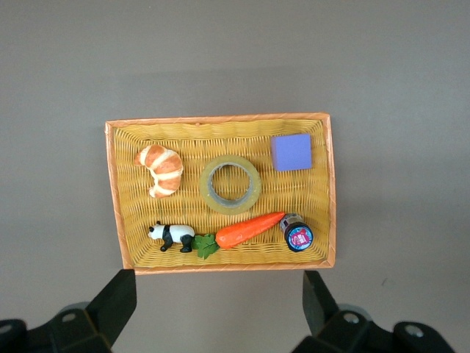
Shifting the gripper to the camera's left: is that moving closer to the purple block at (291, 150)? No
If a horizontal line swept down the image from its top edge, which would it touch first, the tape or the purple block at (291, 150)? The purple block
